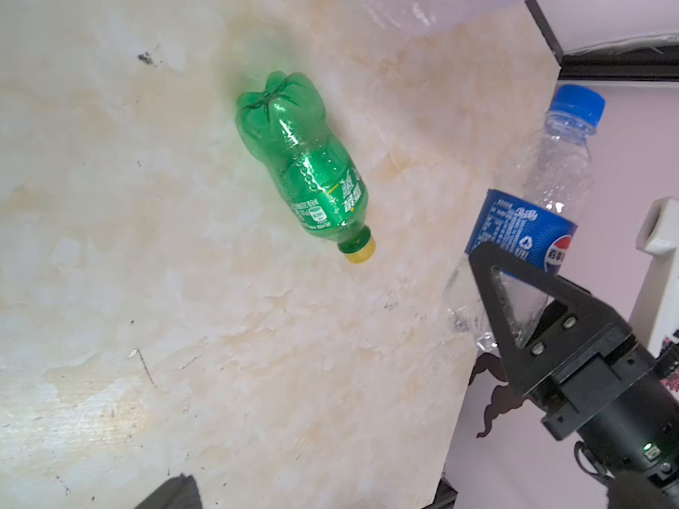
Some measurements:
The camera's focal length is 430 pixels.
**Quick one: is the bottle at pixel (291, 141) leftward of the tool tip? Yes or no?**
yes

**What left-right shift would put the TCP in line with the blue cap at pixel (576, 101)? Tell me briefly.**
Around 10.5 cm right.

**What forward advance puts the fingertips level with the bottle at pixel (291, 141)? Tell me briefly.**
24.1 cm in the pointing direction.

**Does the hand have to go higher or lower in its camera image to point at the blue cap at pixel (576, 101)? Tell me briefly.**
Up from the camera's view.

